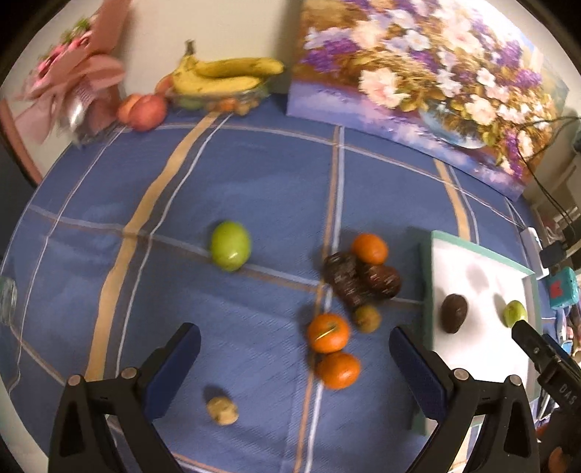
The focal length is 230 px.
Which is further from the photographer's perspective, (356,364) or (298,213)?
(298,213)

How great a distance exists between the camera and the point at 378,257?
0.200 metres

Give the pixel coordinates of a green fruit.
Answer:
[514, 313]

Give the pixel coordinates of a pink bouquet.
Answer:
[70, 90]

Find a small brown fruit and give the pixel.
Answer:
(367, 318)

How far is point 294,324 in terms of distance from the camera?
0.625 feet

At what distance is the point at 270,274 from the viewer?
0.212 m

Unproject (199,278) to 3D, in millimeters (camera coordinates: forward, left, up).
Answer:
(202, 87, -39)

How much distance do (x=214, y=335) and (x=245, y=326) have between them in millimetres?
29

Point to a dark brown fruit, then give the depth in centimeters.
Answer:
[454, 314], 17.9 centimeters

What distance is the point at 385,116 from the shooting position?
0.326 meters

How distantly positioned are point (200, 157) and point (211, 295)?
0.637 ft

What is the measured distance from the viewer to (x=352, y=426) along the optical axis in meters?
0.143

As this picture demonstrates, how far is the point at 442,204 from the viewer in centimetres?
28.4

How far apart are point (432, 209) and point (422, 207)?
18 mm

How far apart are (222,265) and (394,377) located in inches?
7.66

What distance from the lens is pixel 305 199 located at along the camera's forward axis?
0.261 meters

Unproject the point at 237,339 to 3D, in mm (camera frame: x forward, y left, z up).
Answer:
(178, 47, -88)

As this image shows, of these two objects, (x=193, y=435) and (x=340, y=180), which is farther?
(x=340, y=180)

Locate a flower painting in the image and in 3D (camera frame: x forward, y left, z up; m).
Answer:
[419,82], at (0.264, -0.207, 0.260)

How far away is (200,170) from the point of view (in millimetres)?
272

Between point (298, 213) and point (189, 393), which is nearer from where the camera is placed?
point (189, 393)

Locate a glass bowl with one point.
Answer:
(245, 99)
